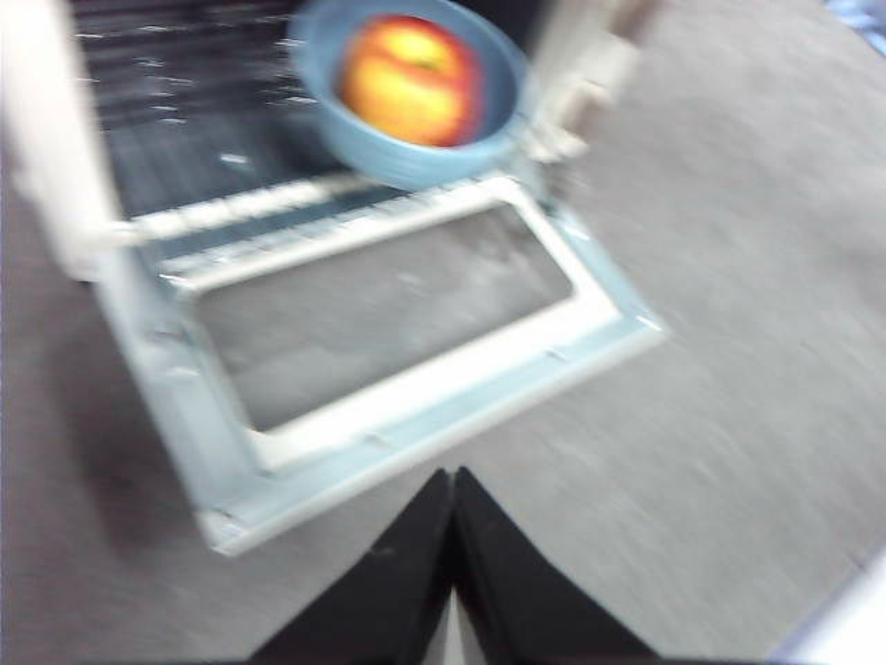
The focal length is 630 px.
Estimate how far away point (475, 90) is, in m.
0.390
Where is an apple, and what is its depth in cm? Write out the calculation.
Pixel: (410, 76)
Edge pixels: (343, 62), (479, 96)
Size in the image = √((479 - 343)² + (96 - 62)²) = 140 px
True size ≈ 8.5 cm
Depth = focal length · true size / size in the image = 630 · 8.5 / 140 = 38.2 cm
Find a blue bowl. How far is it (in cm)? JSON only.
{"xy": [324, 27], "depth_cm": 34.8}
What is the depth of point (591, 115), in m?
0.438
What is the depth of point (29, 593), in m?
0.273
